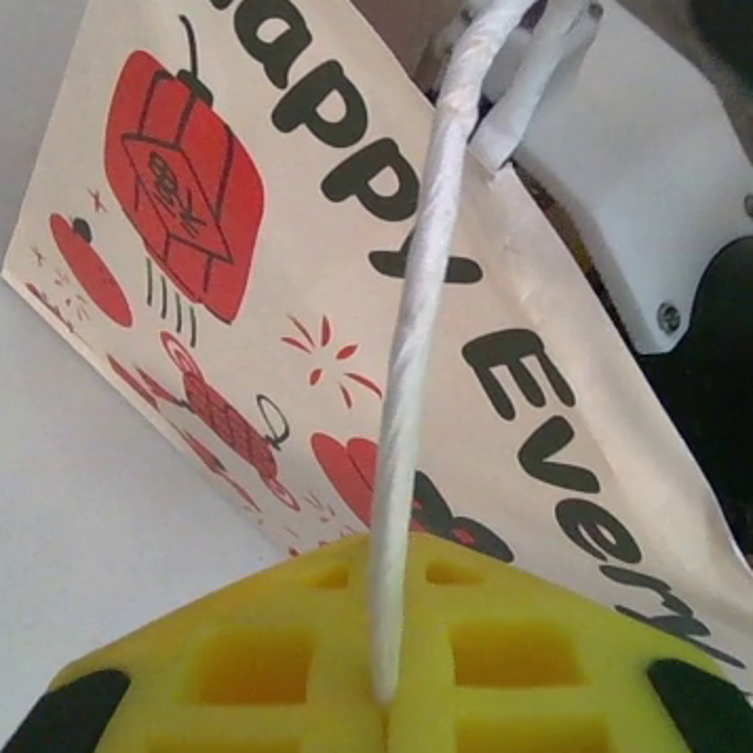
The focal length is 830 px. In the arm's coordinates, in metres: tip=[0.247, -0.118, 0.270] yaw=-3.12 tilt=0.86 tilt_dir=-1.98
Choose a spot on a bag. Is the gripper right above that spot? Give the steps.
Bag: pixel (538, 469)
Spot straight below the gripper: (98, 551)
Gap right in the image ≈ 0.030 m
Gap up in the image ≈ 0.013 m
Image right, in the arm's axes = (cos(yaw), sin(yaw)) = (cos(-3.12), sin(-3.12)) = (-1.000, -0.022)
Image up, in the arm's axes = (-sin(yaw), cos(yaw)) = (0.022, -1.000)
Move = gap right * image right + gap up * image up = 0.030 * (-1.000, -0.022) + 0.013 * (0.022, -1.000) = (-0.030, -0.014) m
New position = tip + move = (0.247, -0.118) + (-0.030, -0.014) = (0.217, -0.132) m
Distance to move = sqrt((-0.030)^2 + (-0.014)^2) = 0.033 m
Lined up (within 0.02 m)? 0.033 >= 0.02, so no
